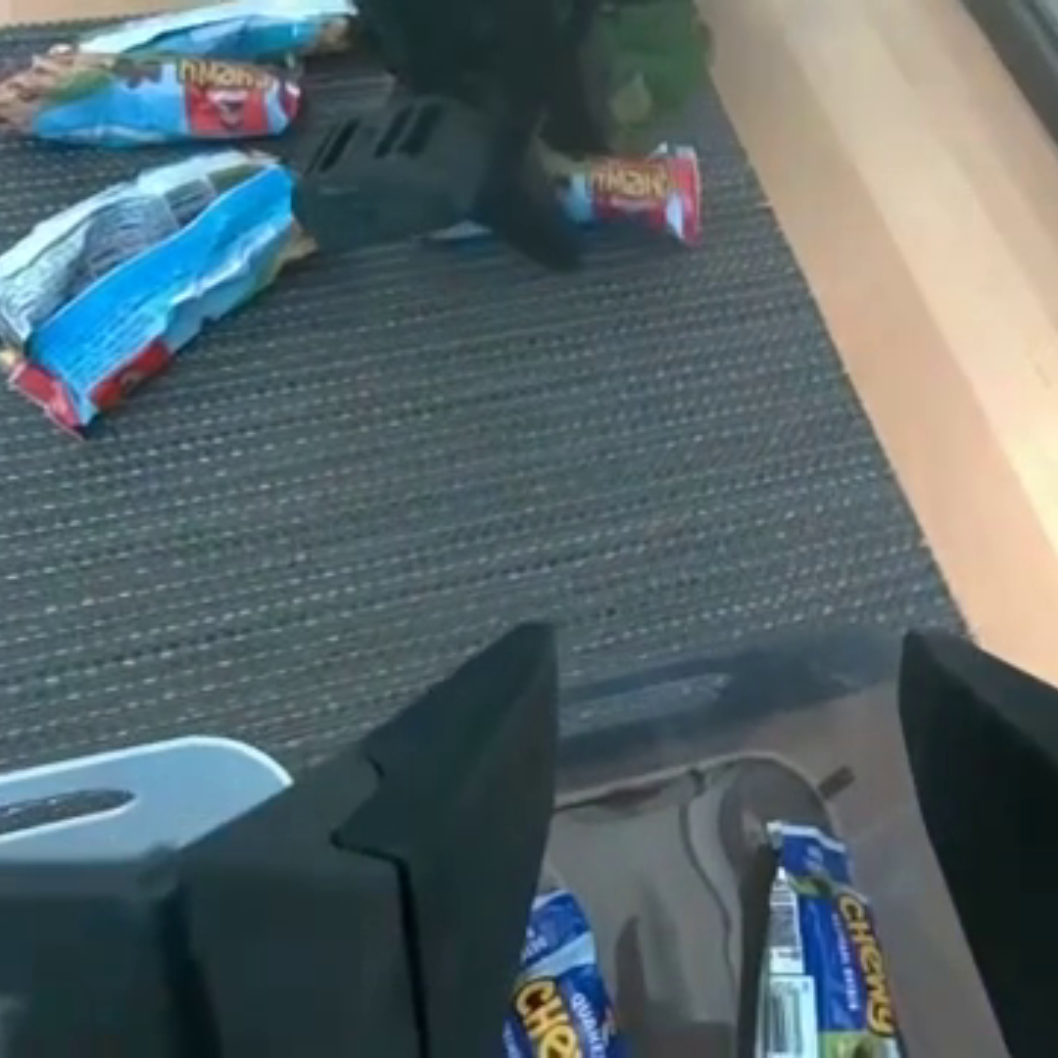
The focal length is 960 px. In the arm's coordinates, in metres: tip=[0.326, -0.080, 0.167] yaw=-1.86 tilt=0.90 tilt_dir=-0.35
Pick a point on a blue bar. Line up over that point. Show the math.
Blue bar: at (559, 1012)
Spot straight below the gripper: (624, 930)
Offset right in the image ≈ -0.016 m
Offset up in the image ≈ -0.023 m
Image right, in the arm's axes = (cos(yaw), sin(yaw)) = (cos(-1.86), sin(-1.86)) = (-0.285, -0.958)
Image up, in the arm's axes = (-sin(yaw), cos(yaw)) = (0.958, -0.285)
Move = offset right · image right + offset up · image up = -0.016 · (-0.285, -0.958) + (-0.023) · (0.958, -0.285) = (-0.017, 0.022) m
Goal = tip + move = (0.326, -0.080) + (-0.017, 0.022) = (0.309, -0.058) m
Distance to move = √((-0.017)² + 0.022²) = 0.028 m
Lined up before moving (within 0.02 m)? 0.028 ≥ 0.02, so no
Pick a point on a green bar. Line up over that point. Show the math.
Green bar: at (821, 956)
Spot straight below the gripper: (624, 930)
Offset right in the image ≈ 0.047 m
Offset up in the image ≈ -0.009 m
Image right, in the arm's axes = (cos(yaw), sin(yaw)) = (cos(-1.86), sin(-1.86)) = (-0.285, -0.958)
Image up, in the arm's axes = (-sin(yaw), cos(yaw)) = (0.958, -0.285)
Move = offset right · image right + offset up · image up = 0.047 · (-0.285, -0.958) + (-0.009) · (0.958, -0.285) = (-0.022, -0.042) m
Goal = tip + move = (0.326, -0.080) + (-0.022, -0.042) = (0.304, -0.122) m
Distance to move = √((-0.022)² + (-0.042)²) = 0.047 m
Lined up before moving (within 0.02 m)? 0.047 ≥ 0.02, so no
